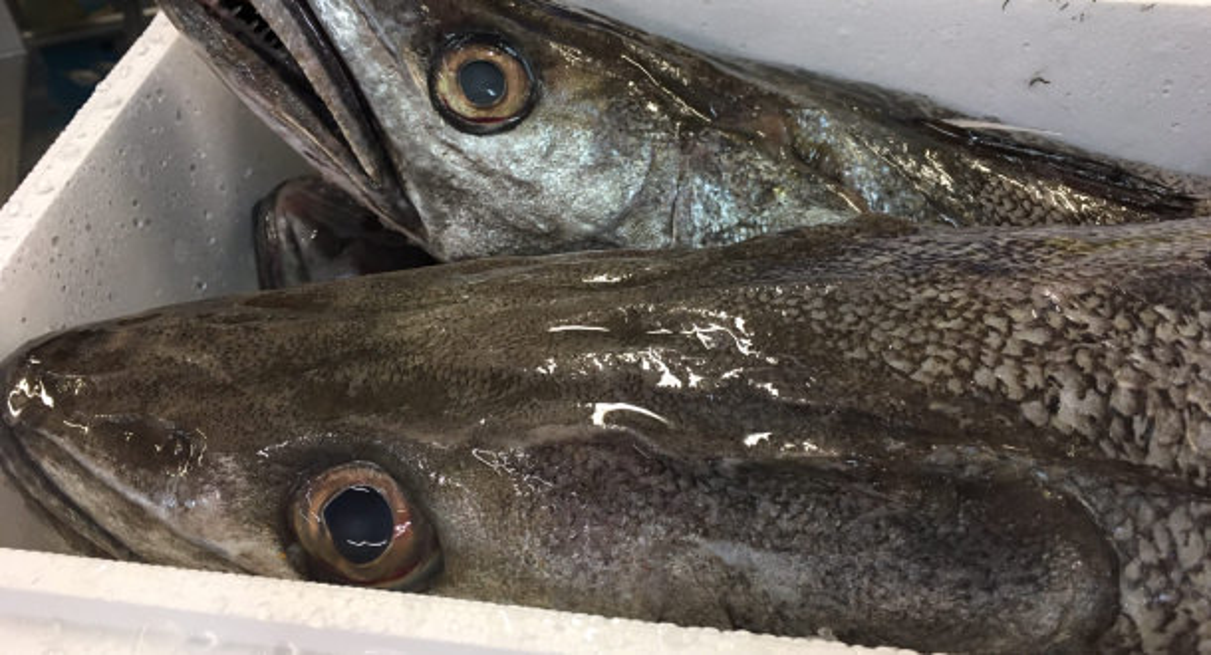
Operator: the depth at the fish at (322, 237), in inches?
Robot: 17.5in
